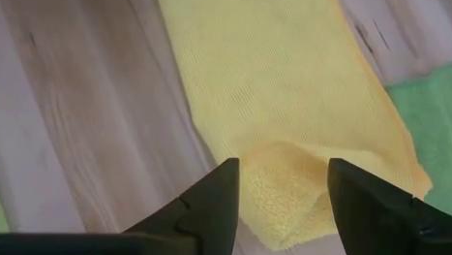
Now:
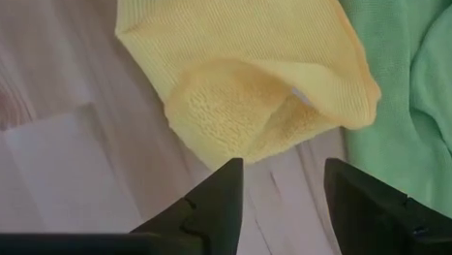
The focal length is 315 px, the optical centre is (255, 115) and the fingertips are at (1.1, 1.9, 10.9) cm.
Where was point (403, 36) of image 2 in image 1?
[443, 119]
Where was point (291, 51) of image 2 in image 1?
[342, 139]
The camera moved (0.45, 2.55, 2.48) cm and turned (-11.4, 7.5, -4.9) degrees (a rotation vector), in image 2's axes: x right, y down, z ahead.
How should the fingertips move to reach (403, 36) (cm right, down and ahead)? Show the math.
Match in image 1: (443, 119)
Lens distortion: small
Corrected for the turn = (443, 119) rotated by (11.4, -7.5, 4.9) degrees = (394, 71)
Parallax in y = 71 - 36 = 35 px
Pixels from centre = 71 - 115 = -44 px
Depth = (focal length * move down - pixels from centre * move ahead) / parallax = (315 * 2.55 - (-44) * 2.48) / 35 = (803.25 - (-109.12)) / 35 = 912.37 / 35 = 26.1 cm
Right of the camera = (x - centre x) * depth / focal length = (403 - 255) * 26.1 / 315 = 12.3 cm
Down from the camera = (y - centre y) * depth / focal length = (36 - 115) * 26.1 / 315 = -6.5 cm
From the fingertips = (right, down, depth) - fingertips = (12.3, -6.5, 26.1) - (1.1, 1.9, 10.9) = (11.2, -8.4, 15.2) cm
Is that point where the fingertips would close? no
